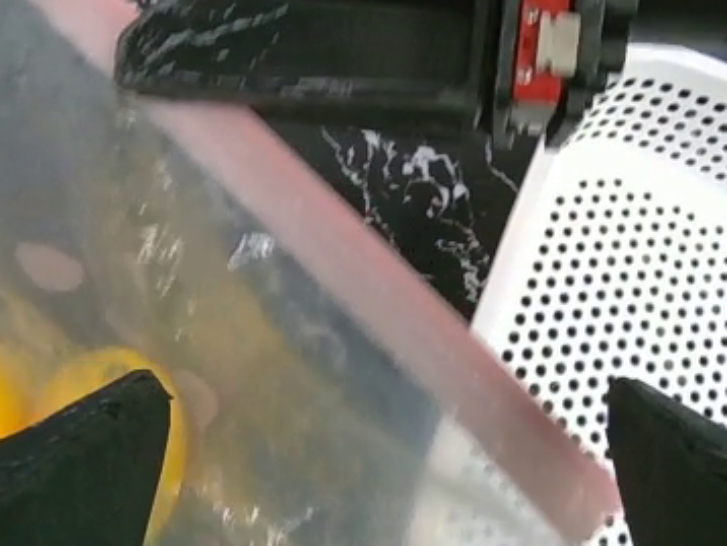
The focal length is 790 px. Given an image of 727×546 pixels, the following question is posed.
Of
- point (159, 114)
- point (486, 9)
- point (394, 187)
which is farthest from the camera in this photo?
point (394, 187)

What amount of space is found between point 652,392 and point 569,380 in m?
0.333

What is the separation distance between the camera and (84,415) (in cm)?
11.7

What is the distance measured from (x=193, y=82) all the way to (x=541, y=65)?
0.074m

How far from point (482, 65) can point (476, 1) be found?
16 mm

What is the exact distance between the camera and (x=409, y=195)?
0.478 metres

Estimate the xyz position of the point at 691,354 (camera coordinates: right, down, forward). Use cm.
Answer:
(20.0, 5.0, 47.2)

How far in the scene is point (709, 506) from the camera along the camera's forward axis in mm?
97

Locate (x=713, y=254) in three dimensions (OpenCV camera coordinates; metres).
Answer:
(0.225, -0.012, 0.496)

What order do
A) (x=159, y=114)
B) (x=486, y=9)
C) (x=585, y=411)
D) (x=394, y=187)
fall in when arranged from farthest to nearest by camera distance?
(x=394, y=187) → (x=585, y=411) → (x=159, y=114) → (x=486, y=9)

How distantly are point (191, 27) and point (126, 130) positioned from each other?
0.037 meters

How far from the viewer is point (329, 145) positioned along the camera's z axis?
18.85 inches

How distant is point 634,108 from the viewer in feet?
1.538

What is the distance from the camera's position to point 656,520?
0.380ft

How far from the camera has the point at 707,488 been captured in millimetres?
98

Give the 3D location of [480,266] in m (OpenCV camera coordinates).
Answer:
(0.070, -0.003, 0.471)

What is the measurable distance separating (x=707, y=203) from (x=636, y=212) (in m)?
0.052

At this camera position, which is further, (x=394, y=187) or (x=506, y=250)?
(x=394, y=187)

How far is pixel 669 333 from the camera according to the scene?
47.4 centimetres

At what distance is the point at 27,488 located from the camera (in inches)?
3.70

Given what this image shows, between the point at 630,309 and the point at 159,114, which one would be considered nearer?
the point at 159,114

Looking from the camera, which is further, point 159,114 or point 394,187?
point 394,187

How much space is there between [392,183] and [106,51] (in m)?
0.309
